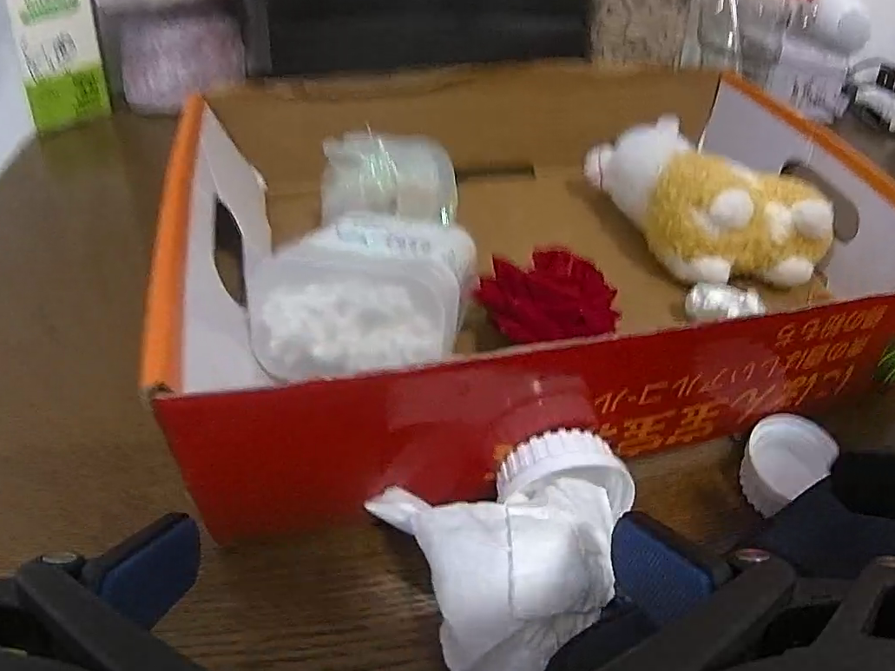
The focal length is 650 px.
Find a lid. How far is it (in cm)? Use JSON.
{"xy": [574, 452], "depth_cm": 17.2}
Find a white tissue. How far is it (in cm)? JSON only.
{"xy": [521, 570], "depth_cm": 15.7}
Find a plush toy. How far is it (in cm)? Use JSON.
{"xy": [714, 221], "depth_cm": 26.0}
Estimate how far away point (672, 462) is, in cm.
21.6
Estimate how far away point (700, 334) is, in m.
0.166
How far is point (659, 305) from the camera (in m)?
0.282
